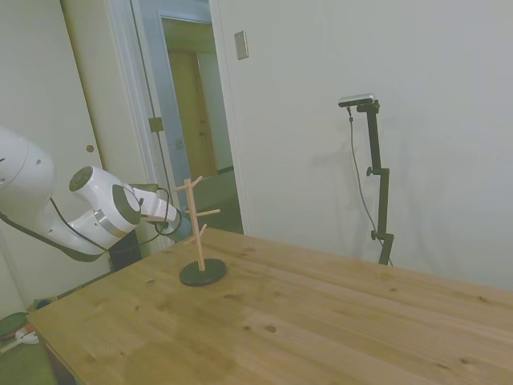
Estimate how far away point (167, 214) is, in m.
0.849
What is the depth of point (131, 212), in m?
0.700
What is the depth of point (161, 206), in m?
0.836
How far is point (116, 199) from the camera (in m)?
0.694
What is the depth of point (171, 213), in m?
0.866
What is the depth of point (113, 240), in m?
0.706
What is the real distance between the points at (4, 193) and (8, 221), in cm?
9.9
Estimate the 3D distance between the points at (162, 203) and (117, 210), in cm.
16.6
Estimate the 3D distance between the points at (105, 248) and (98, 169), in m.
0.180
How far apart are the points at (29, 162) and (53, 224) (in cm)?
18.7
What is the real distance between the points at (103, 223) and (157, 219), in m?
0.207
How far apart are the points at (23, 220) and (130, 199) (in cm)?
21.0
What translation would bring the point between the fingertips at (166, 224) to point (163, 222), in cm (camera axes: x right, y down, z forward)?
0.1, -1.1, -3.1
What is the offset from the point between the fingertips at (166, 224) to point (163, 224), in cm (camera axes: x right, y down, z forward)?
0.0, -0.4, -3.5
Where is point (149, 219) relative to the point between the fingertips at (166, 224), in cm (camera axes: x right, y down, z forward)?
-1.5, -2.8, -11.4
